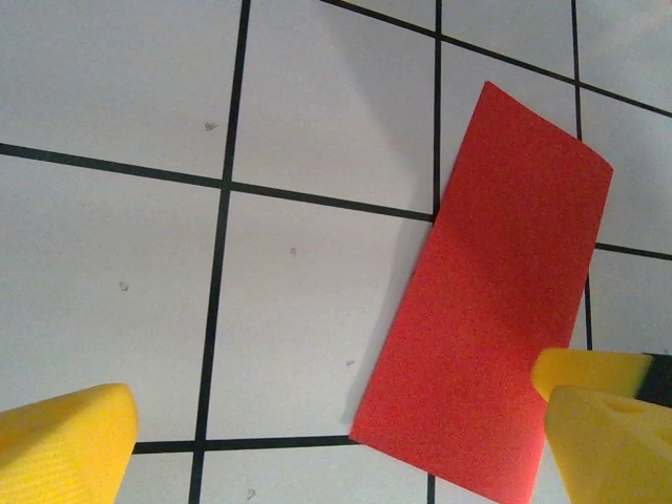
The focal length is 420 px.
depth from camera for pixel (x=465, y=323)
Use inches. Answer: 7.8
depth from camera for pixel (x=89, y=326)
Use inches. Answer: 5.7
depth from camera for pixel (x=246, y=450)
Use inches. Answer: 6.2
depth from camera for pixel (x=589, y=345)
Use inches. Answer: 8.9
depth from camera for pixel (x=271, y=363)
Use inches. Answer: 6.5
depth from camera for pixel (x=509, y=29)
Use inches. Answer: 9.4
